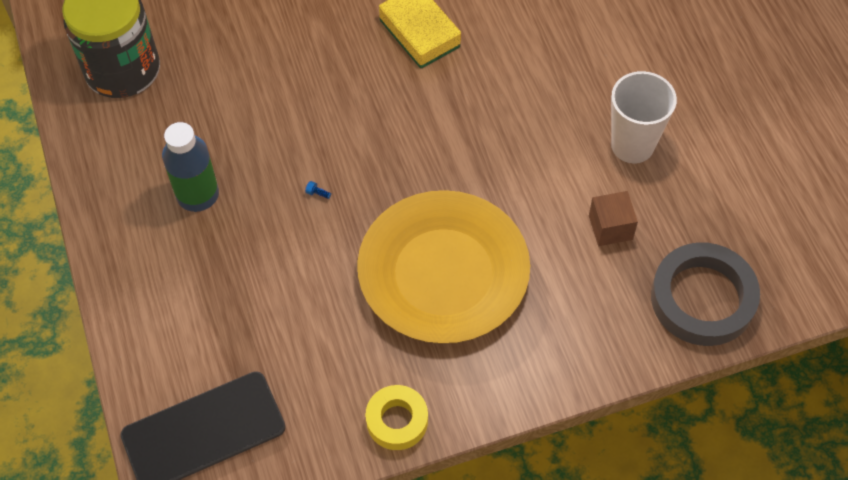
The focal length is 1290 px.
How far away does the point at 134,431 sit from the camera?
4.233ft

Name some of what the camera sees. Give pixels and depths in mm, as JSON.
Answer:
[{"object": "cup", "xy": [642, 106], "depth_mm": 1436}]

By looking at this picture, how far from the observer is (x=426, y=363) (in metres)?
1.33

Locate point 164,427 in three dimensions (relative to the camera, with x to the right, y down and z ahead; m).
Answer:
(-0.260, 0.188, 1.292)

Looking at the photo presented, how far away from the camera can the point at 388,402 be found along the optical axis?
1.29 m

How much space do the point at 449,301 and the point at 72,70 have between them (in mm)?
538

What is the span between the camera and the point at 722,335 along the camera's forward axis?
51.91 inches

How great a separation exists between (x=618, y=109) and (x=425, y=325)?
0.31 m

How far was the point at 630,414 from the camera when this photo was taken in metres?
2.03

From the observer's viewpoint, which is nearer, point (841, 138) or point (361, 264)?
point (361, 264)

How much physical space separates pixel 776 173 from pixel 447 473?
2.575 ft

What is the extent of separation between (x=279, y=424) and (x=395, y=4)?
1.743ft

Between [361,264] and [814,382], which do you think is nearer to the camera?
[361,264]

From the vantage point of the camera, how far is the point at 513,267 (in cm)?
137.0

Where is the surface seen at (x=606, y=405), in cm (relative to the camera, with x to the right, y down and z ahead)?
(18.5, 16.8, 130.9)

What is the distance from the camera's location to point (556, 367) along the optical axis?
4.359 feet

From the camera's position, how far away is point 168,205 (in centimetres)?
142.8

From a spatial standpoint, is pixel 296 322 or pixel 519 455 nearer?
pixel 296 322
